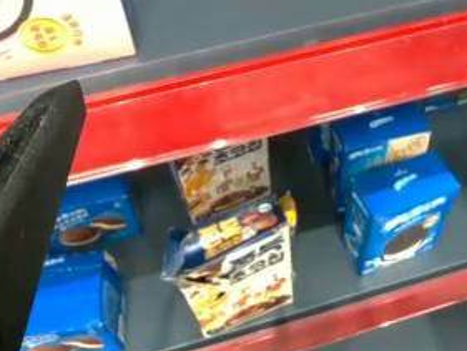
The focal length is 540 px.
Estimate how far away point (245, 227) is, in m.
0.474
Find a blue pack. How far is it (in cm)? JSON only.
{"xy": [403, 197], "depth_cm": 51.4}
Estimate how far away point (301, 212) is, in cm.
64.1
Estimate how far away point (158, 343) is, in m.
0.558
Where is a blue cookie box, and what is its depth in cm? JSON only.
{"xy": [364, 132], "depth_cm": 55.5}
